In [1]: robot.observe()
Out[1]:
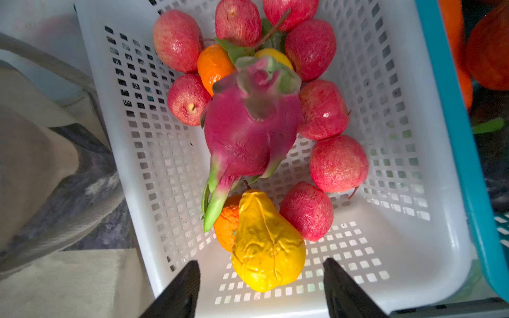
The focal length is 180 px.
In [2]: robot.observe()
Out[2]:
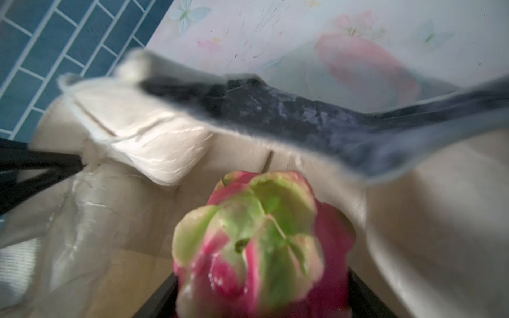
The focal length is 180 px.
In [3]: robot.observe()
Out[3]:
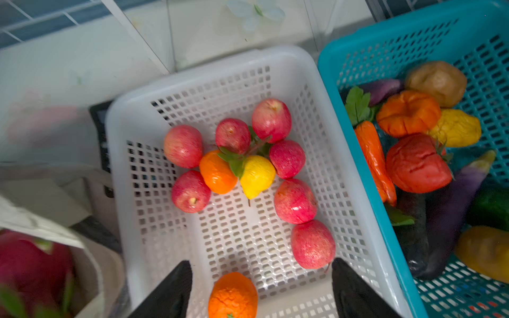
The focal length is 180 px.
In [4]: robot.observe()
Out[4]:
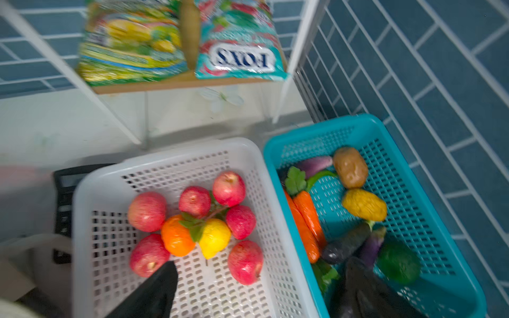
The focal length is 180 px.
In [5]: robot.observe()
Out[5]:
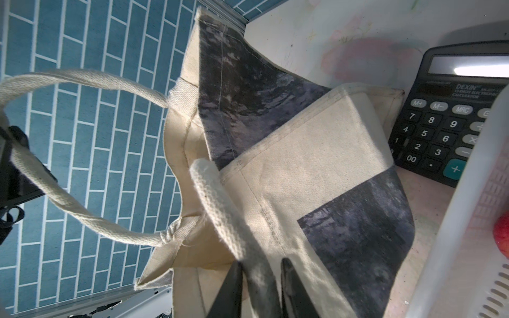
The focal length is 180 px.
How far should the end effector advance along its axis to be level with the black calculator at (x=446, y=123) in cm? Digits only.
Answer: 15.9
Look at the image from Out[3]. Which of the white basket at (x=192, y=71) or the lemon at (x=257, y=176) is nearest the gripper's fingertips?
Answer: lemon
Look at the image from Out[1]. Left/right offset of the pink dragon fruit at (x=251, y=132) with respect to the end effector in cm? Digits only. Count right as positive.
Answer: -0.4
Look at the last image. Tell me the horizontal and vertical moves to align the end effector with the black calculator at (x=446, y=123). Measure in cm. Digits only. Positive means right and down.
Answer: [+23.8, -3.1]
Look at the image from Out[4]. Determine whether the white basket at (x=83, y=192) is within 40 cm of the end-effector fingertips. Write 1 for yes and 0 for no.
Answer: 1
